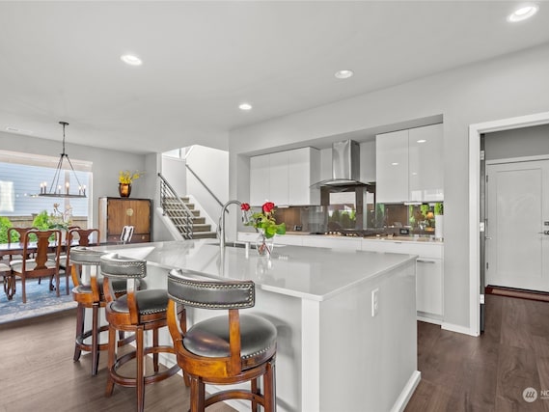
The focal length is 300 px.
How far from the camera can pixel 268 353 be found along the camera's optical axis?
1.33 meters

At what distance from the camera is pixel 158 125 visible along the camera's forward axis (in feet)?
17.2

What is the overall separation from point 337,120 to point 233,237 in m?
2.70

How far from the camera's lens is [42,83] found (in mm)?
3571

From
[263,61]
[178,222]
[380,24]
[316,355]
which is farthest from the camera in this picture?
[178,222]

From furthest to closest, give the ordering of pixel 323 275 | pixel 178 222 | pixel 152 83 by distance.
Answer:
pixel 178 222 → pixel 152 83 → pixel 323 275

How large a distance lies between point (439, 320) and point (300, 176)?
272 cm

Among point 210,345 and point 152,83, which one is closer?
point 210,345

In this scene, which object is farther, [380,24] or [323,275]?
[380,24]

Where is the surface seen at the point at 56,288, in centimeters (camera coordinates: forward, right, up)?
(451, -314, -120)

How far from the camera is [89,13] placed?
2.30 meters

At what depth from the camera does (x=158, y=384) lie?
2168mm

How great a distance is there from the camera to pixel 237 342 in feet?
3.99

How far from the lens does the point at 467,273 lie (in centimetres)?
298

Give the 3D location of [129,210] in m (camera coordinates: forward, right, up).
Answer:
(6.76, -3.15, -0.11)

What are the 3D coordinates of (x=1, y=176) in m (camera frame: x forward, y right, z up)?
(5.92, -5.13, 0.56)

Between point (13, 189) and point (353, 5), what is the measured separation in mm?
6916

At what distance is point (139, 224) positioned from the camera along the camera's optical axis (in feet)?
22.8

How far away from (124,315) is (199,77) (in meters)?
2.58

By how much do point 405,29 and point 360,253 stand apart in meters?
1.84

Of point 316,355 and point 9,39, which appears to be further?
point 9,39

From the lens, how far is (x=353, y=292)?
1.38m

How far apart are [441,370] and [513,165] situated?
384cm
